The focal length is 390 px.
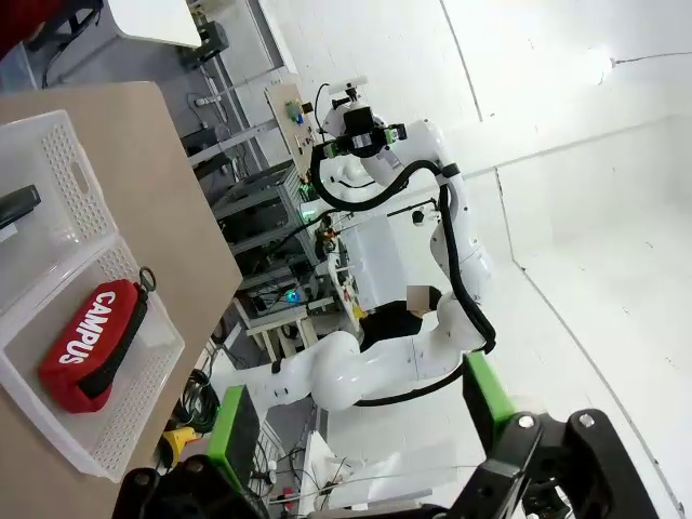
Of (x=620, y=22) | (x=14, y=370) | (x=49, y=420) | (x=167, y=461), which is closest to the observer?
(x=14, y=370)

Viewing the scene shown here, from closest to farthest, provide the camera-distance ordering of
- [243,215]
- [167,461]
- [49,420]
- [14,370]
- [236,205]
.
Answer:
[14,370]
[49,420]
[167,461]
[236,205]
[243,215]

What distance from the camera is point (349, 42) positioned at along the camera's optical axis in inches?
139.74

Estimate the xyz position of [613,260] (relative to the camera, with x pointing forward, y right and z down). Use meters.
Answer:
(3.629, 2.927, -0.058)

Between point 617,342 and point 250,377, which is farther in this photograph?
point 617,342

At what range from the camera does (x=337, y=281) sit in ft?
8.55

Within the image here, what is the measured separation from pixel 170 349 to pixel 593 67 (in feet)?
12.43

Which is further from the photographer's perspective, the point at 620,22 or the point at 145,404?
the point at 620,22

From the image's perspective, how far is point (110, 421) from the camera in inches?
18.00

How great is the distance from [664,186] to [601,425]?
5648 millimetres

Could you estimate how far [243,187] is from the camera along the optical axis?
9.438ft

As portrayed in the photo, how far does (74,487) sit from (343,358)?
642 mm

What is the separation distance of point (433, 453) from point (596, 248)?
3878 mm

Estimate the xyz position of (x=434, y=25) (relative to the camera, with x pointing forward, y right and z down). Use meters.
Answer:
(3.402, 0.880, -2.432)

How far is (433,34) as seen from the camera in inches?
135.57

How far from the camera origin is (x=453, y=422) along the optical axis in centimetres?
289.9

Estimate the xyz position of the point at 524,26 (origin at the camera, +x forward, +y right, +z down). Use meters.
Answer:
(3.295, 1.869, -2.513)

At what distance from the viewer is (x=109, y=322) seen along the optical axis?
1.518 feet

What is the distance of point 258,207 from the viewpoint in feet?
8.73

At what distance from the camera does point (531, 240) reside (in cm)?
445.1

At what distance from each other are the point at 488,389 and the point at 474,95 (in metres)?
4.27

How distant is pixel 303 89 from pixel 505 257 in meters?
3.08
